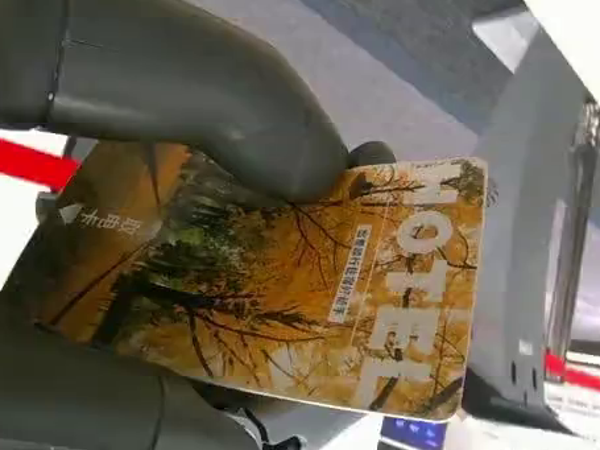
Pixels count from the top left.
> What's the distance to pixel (435, 100) from the camera position?
200 cm
> So how far away from us is pixel (545, 3) in this picture?
34 cm
> Let me know the depth of pixel (592, 441).
612 cm
> How far away does pixel (517, 151) sit from the point where this was shot?
135 cm
> How far are pixel (592, 441) and pixel (435, 100) from each other?
578 cm
> How far away from the viewer does pixel (598, 448) sit?
605 cm
